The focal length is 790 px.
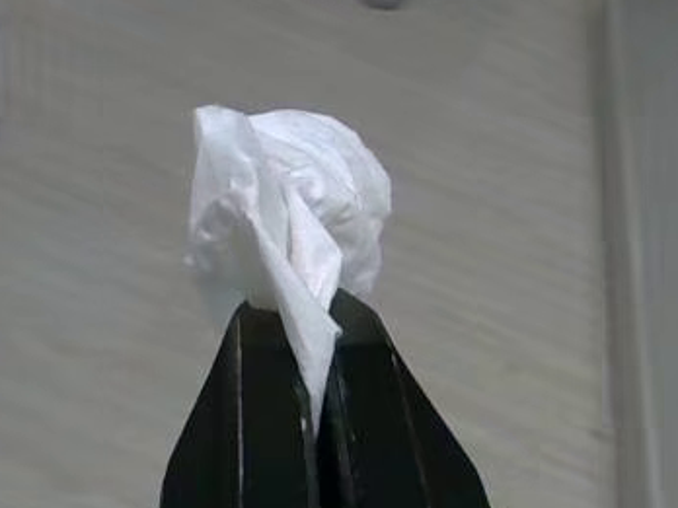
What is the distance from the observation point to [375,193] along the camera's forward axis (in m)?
0.12

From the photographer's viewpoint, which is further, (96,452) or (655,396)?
(655,396)

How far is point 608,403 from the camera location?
107.8cm

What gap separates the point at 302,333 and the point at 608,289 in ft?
3.82

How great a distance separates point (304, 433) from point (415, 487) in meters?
0.01

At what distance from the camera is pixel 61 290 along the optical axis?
0.89 meters

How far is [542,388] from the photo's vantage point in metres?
1.06

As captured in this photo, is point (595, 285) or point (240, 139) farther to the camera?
point (595, 285)

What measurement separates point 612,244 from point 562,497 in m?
0.40

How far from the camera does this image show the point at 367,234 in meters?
0.12

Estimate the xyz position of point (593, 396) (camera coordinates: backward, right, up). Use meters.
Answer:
(-1.083, 0.321, -0.181)

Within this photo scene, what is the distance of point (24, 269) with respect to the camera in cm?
88.3

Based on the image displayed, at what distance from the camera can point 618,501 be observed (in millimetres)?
993

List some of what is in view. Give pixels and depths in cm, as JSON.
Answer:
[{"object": "pale floor", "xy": [94, 384], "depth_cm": 85.1}]

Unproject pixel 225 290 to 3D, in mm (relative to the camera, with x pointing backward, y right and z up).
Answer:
(-98, -14, -5)

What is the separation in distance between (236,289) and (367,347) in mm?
19

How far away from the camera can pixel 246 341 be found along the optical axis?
3.25 inches
